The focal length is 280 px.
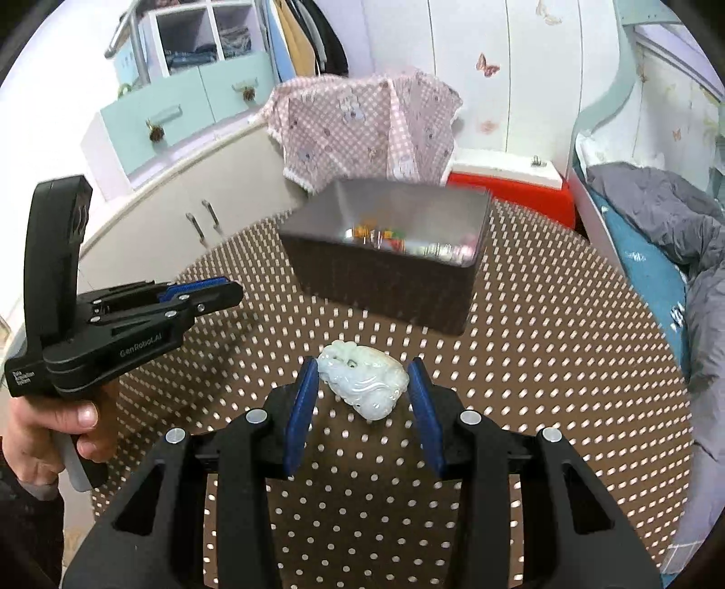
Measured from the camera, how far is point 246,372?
7.68 inches

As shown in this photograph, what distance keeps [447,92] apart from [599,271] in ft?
4.060

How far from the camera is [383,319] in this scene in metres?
0.212

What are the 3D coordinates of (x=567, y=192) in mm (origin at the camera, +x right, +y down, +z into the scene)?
(961, -482, 982)

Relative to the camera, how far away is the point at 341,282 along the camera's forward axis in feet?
0.668

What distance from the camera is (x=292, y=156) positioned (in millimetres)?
956

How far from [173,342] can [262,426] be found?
0.290 feet

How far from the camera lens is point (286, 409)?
0.269 feet

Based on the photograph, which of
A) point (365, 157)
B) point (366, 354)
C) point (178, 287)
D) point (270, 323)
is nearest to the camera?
point (366, 354)

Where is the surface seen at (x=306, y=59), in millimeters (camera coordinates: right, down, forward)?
(-238, -1028, 877)

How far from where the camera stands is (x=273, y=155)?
0.919 meters

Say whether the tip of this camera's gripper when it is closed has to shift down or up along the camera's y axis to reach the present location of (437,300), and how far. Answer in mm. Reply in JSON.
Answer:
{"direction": "up", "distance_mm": 33}

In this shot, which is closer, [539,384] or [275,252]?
[539,384]

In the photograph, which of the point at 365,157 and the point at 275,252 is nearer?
the point at 275,252

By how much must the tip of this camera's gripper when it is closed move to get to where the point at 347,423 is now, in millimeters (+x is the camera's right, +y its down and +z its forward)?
(-10, 42, 30)

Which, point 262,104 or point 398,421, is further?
point 262,104

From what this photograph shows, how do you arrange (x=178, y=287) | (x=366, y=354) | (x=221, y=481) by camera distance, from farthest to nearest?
(x=178, y=287) → (x=366, y=354) → (x=221, y=481)

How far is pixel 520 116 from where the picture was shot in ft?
3.517

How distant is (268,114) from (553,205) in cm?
128.2

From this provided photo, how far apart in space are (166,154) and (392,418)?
92.3 centimetres

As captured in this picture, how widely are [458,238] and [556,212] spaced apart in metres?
1.227

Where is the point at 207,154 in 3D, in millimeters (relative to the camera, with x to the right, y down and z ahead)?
(-463, -425, 676)

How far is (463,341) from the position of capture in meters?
0.187

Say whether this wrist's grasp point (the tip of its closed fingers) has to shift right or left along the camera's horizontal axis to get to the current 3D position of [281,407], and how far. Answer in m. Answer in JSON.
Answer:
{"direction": "left", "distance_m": 0.027}

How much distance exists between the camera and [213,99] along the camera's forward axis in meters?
0.687

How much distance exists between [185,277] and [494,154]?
149.8cm

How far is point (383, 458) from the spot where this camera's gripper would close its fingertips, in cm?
5.9
